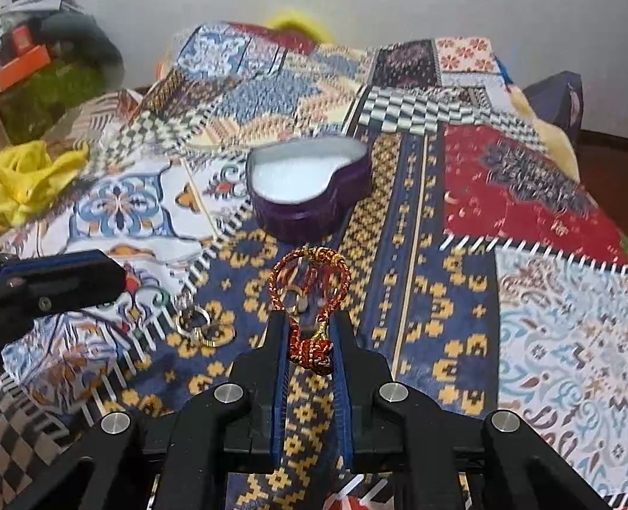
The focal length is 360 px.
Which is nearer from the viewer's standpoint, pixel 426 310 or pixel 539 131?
pixel 426 310

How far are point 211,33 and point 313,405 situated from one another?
2.423 feet

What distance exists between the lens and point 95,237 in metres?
0.235

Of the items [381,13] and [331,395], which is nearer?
[331,395]

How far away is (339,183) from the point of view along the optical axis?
9.93 inches

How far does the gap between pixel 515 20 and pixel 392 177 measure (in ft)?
4.438

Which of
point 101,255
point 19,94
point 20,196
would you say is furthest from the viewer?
point 19,94

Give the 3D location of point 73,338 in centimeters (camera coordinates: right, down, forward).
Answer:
(-14.1, 5.2, 17.7)

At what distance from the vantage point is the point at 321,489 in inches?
4.96

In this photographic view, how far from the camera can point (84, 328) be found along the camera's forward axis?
0.588 ft

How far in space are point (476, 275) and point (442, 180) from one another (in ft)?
0.340

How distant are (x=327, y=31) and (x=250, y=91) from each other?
110.0 cm

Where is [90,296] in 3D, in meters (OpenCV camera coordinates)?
(-0.083, 0.017, 0.117)

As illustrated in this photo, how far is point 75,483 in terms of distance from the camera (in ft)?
0.159

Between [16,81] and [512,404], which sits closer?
[512,404]

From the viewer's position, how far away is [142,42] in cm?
135.8

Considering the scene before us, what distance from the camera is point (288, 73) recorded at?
438mm

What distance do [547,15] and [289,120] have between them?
1.393 m

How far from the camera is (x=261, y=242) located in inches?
9.97

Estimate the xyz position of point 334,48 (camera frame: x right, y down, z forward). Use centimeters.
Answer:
(5.0, -47.8, 75.3)

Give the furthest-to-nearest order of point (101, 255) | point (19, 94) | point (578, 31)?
point (19, 94) > point (578, 31) > point (101, 255)

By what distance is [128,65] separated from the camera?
1.450 m

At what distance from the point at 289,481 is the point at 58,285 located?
0.117 metres
